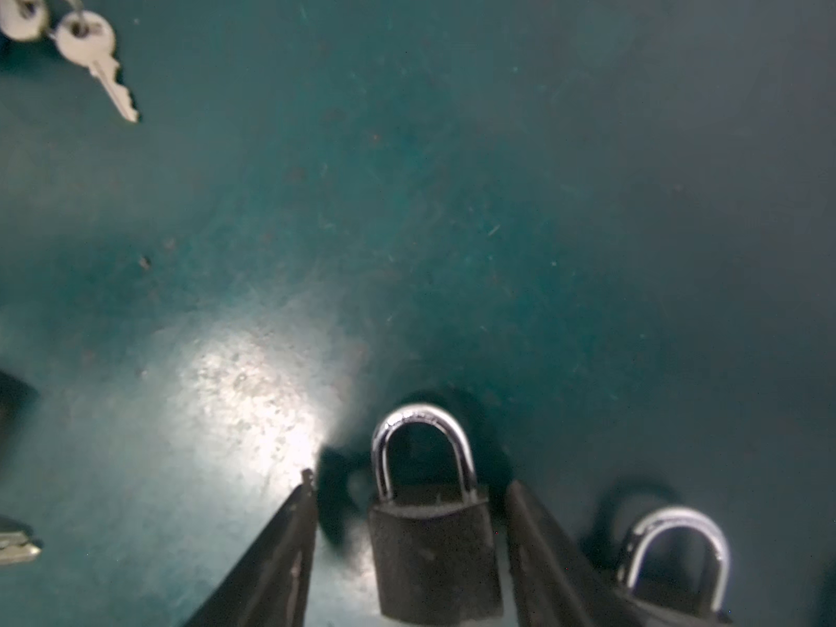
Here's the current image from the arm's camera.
The small dark padlock @ 434,549, left or right of the fingertips, and how much? Report lengths in centimeters. Use a full sentence.
The left-right offset of the small dark padlock @ 434,549 with respect to the end effector is 0.7 cm to the right.
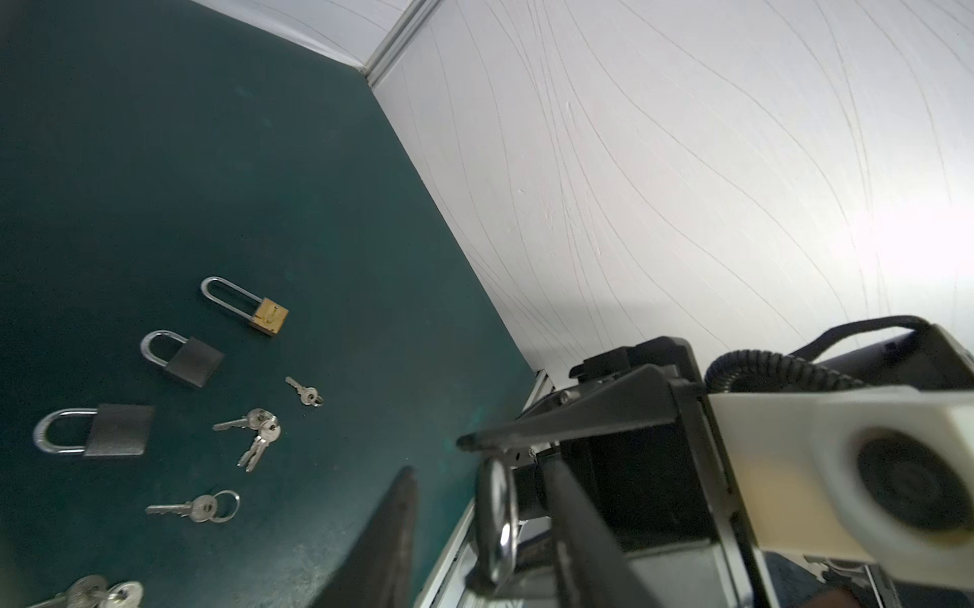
The padlock @ 495,513, left or right of the fingertips, and how much? Report lengths in centimeters. Use a full sentence.
The left-right offset of the padlock @ 495,513 with respect to the end effector is 0.5 cm to the right.
